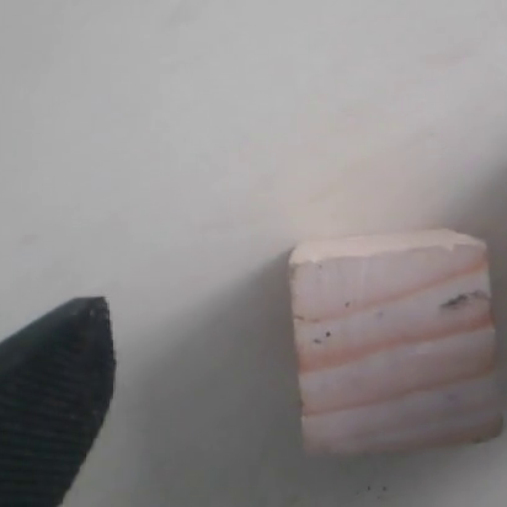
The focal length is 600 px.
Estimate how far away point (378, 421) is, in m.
0.150
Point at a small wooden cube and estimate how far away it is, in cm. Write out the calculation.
Position in the image: (394, 329)
Edge pixels: (297, 350), (493, 333)
Size in the image = √((493 − 297)² + (350 − 333)²) = 197 px
Physical size ≈ 4.9 cm
Depth = focal length × physical size ÷ size in the image = 600 × 4.9 ÷ 197 = 14.9 cm
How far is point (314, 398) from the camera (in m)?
0.149
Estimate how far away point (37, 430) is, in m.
0.093
